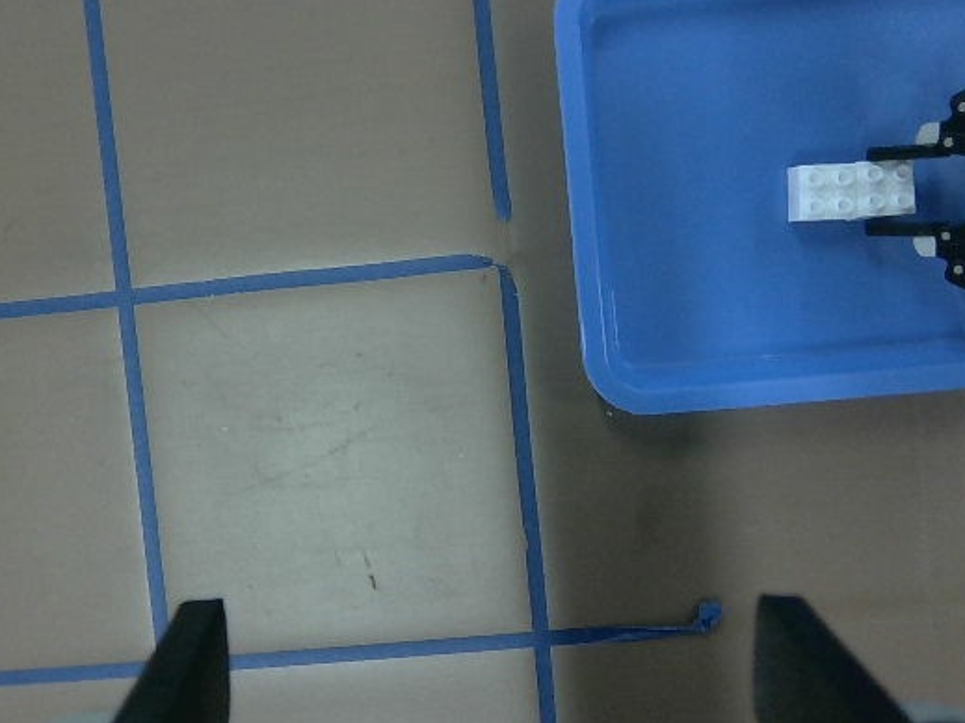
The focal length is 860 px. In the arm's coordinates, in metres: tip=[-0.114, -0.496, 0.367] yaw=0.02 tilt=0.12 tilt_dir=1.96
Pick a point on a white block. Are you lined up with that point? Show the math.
White block: at (863, 190)
Spot straight below the gripper: (480, 387)
Error right in the picture ≈ 0.223 m
Error up in the picture ≈ 0.113 m
Picture right, in the arm's axes = (cos(yaw), sin(yaw)) = (cos(0.02), sin(0.02)) = (1.000, 0.020)
Picture up, in the arm's axes = (-sin(yaw), cos(yaw)) = (-0.020, 1.000)
Move = error right × picture right + error up × picture up = 0.223 × (1.000, 0.020) + 0.113 × (-0.020, 1.000) = (0.221, 0.117) m
New position = tip + move = (-0.114, -0.496) + (0.221, 0.117) = (0.107, -0.379) m
Length of the move = √(0.221² + 0.117²) = 0.250 m
Lined up (within 0.02 m)? 0.250 ≥ 0.02, so no
